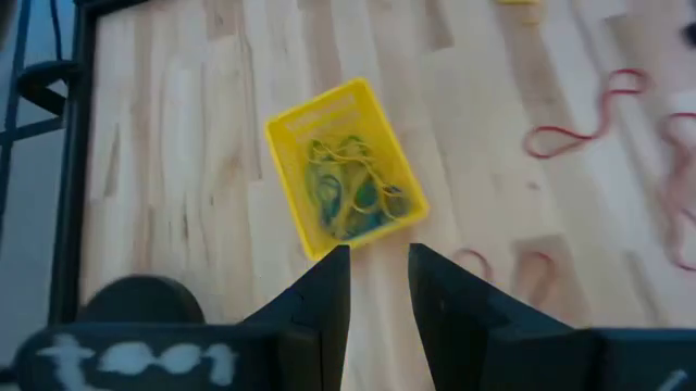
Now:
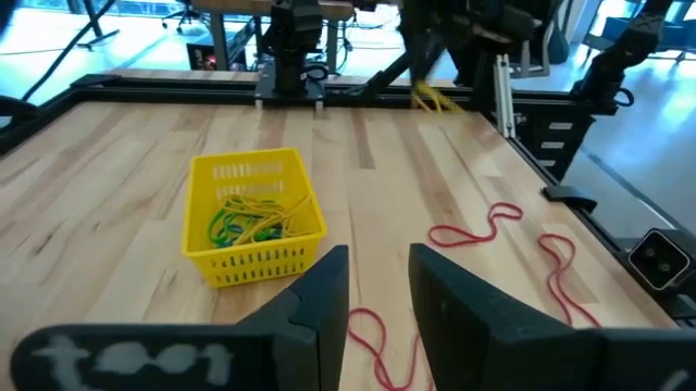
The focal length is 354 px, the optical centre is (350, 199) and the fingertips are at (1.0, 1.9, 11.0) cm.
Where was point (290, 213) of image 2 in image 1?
[377, 155]
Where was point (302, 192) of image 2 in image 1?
[381, 133]
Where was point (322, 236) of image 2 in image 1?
[423, 216]
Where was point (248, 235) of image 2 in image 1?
[349, 201]
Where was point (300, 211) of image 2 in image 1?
[385, 150]
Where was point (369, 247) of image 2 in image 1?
[463, 175]
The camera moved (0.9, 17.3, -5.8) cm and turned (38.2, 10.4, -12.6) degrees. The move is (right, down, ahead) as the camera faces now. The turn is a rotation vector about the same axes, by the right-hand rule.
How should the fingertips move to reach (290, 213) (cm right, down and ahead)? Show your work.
In image 1: (377, 155)
Lens distortion: small
With the camera's turn undone = (377, 155) rotated by (-38.2, -10.4, 12.6) degrees = (290, 412)
Disparity in y = 412 − 213 = 199 px
Pixels from centre = 412 − 199 = 213 px
Depth = (focal length × move down − pixels from centre × move ahead) / disparity = (354 × 17.3 − 213 × (-5.8)) / 199 = (6124.2 − (-1235.4)) / 199 = 7359.6 / 199 = 37.0 cm
Right of the camera = (x − centre x) × depth / focal length = (290 − 350) × 37.0 / 354 = -6.3 cm
Down from the camera = (y − centre y) × depth / focal length = (213 − 199) × 37.0 / 354 = 1.5 cm
Offset = (right, down, depth) − fingertips = (-6.3, 1.5, 37.0) − (1.0, 1.9, 11.0) = (-7.3, -0.4, 26.0) cm
Between the fingers? no
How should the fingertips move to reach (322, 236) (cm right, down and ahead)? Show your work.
In image 1: (423, 216)
Lens distortion: small
With the camera's turn undone = (423, 216) rotated by (-38.2, -10.4, 12.6) degrees = (329, 516)
Disparity in y = 516 − 236 = 280 px
Pixels from centre = 516 − 199 = 317 px
Depth = (focal length × move down − pixels from centre × move ahead) / disparity = (354 × 17.3 − 317 × (-5.8)) / 280 = (6124.2 − (-1838.6)) / 280 = 7962.8 / 280 = 28.4 cm
Right of the camera = (x − centre x) × depth / focal length = (322 − 350) × 28.4 / 354 = -2.2 cm
Down from the camera = (y − centre y) × depth / focal length = (236 − 199) × 28.4 / 354 = 3.0 cm
Offset = (right, down, depth) − fingertips = (-2.2, 3.0, 28.4) − (1.0, 1.9, 11.0) = (-3.2, 1.1, 17.4) cm
Between the fingers? no
